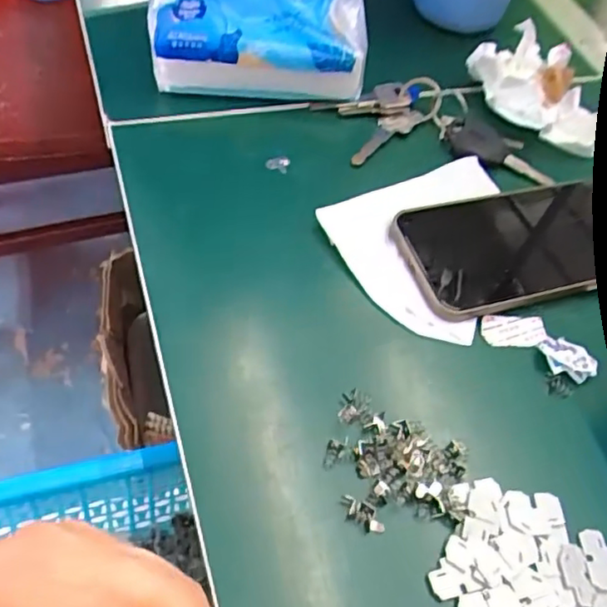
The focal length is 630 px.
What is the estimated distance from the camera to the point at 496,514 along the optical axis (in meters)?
0.289

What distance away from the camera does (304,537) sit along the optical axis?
27.2 cm

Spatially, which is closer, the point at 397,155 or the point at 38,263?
the point at 397,155

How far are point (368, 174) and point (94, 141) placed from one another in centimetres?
49.0

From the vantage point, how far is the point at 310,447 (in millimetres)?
296

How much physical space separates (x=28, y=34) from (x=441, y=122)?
27.72 inches

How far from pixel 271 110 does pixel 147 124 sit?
0.085m

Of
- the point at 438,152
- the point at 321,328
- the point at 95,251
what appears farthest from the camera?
the point at 95,251

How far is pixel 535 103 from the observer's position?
17.35 inches

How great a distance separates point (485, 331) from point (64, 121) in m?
0.633

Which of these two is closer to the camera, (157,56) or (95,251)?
(157,56)

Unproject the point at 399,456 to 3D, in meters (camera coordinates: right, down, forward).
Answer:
(0.046, 0.073, 0.299)

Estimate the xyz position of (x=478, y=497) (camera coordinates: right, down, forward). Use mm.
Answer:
(82, 91, 292)

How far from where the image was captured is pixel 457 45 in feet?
1.827

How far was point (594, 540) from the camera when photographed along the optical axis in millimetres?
290

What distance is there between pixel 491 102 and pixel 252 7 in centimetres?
18.3

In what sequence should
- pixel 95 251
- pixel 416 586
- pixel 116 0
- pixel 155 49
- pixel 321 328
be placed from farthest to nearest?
pixel 95 251 → pixel 116 0 → pixel 155 49 → pixel 321 328 → pixel 416 586

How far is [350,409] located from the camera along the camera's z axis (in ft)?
1.011

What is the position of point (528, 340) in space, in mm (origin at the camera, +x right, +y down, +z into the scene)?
(127, 21, 352)

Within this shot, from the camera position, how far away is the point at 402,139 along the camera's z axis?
0.439m

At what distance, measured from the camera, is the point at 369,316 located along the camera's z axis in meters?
0.346

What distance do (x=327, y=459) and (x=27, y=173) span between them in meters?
0.692
